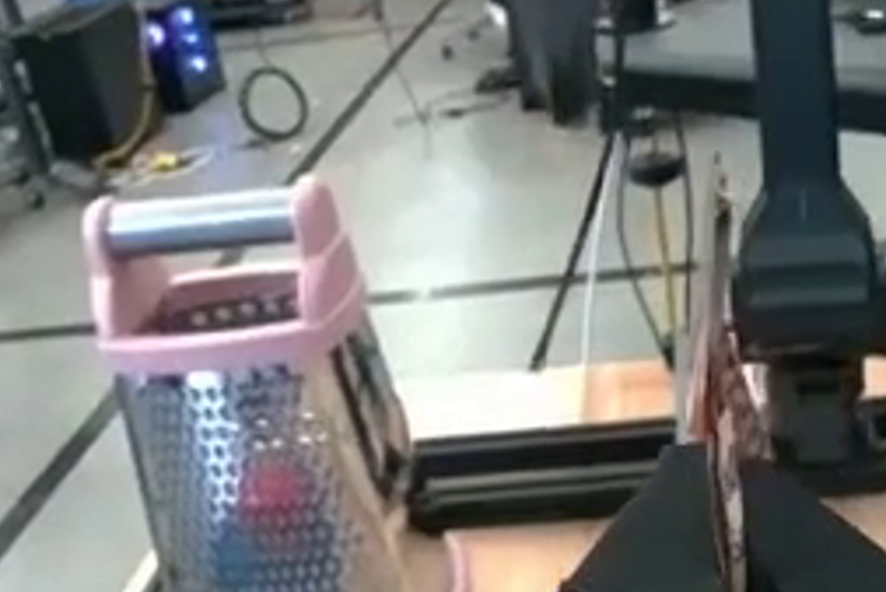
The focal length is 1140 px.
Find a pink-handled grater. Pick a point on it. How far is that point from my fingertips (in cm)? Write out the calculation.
Where the fingertips would meet: pixel (717, 499), depth ≈ 11.0 cm
Pink-handled grater: pixel (264, 418), depth ≈ 51.6 cm
Forward = object depth − fingertip depth = 51.6 − 11.0 = 40.6 cm
Right of the fingertips ≈ -16.8 cm
Down from the fingertips ≈ 3.4 cm
Distance = √(forward² + right² + down²) = √(40.6² + (-16.8)² + 3.4²) = 44.1 cm
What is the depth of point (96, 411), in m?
2.618
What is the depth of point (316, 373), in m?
0.511
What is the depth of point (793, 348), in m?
0.596
